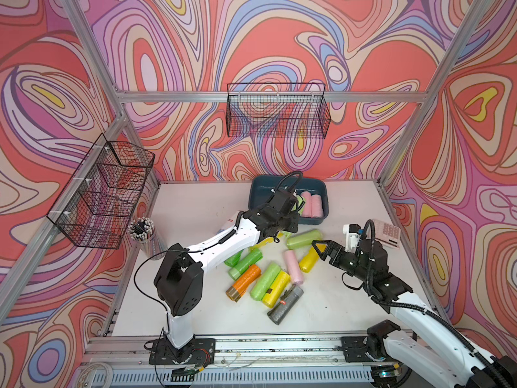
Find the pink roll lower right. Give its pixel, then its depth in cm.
(316, 209), 106.6 cm
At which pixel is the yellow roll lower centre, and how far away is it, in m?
(271, 299), 0.822 m
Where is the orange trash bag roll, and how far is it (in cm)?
(253, 273), 87.7 cm
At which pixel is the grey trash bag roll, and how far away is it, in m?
(280, 311), 0.794 m
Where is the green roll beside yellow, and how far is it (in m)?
(269, 274), 0.868 m
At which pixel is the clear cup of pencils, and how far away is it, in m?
(142, 229), 0.869 m
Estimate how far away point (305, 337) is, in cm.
78.1
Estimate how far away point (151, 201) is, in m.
1.197
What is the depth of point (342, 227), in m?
0.752
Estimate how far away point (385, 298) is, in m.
0.575
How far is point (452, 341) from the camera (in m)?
0.457
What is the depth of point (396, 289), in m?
0.578
